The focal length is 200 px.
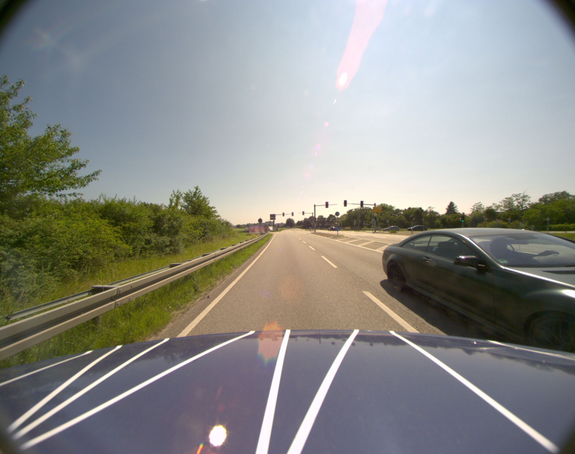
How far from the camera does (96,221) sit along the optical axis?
8.20 m

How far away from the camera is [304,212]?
70.3m

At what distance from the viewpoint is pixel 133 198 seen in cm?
1143

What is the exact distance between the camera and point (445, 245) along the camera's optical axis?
4.22 m

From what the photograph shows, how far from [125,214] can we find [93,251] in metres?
3.10

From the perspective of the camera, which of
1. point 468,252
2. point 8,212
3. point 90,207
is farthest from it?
point 90,207

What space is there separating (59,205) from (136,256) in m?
3.76

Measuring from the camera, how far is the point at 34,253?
4888 mm

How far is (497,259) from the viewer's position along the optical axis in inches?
142

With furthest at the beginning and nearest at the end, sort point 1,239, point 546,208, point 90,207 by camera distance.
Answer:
point 546,208, point 90,207, point 1,239

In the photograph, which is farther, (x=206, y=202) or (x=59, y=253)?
(x=206, y=202)

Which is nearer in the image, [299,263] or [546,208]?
[299,263]

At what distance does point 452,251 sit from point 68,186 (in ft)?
43.4

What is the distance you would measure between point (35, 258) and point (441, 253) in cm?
987

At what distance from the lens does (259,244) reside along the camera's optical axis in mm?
18563

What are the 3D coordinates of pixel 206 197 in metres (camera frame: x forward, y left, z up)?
(23.94, 9.76, 3.79)

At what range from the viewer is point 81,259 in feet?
20.9

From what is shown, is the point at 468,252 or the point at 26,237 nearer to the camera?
the point at 468,252

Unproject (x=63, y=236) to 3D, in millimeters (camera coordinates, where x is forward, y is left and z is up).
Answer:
(5679, 6316, -203)

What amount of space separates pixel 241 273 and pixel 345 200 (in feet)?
130

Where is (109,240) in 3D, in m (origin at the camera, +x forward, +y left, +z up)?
(7.28, 6.47, -0.42)

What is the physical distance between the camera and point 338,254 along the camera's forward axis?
11.6 m

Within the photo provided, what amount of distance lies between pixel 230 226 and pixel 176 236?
47.2ft
